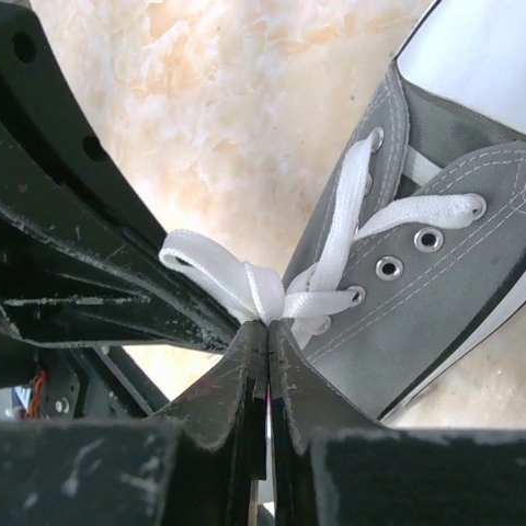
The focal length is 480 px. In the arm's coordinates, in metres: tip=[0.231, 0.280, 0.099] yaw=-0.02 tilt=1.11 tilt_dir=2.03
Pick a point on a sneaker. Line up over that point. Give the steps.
Sneaker: at (475, 178)
Spot straight below the gripper: (333, 325)
Error right in the image ≈ 0.051 m
Error up in the image ≈ 0.048 m
Image right, in the arm's axes = (cos(yaw), sin(yaw)) = (cos(-0.02), sin(-0.02)) = (1.000, -0.020)
Image up, in the arm's axes = (-sin(yaw), cos(yaw)) = (0.020, 1.000)
Move = error right × image right + error up × image up = 0.051 × (1.000, -0.020) + 0.048 × (0.020, 1.000) = (0.052, 0.047) m
Target = tip + move = (0.231, 0.280) + (0.052, 0.047) = (0.283, 0.327) m
Length of the move = √(0.052² + 0.047²) = 0.070 m
Lined up to begin with (within 0.02 m)? 0.070 ≥ 0.02, so no
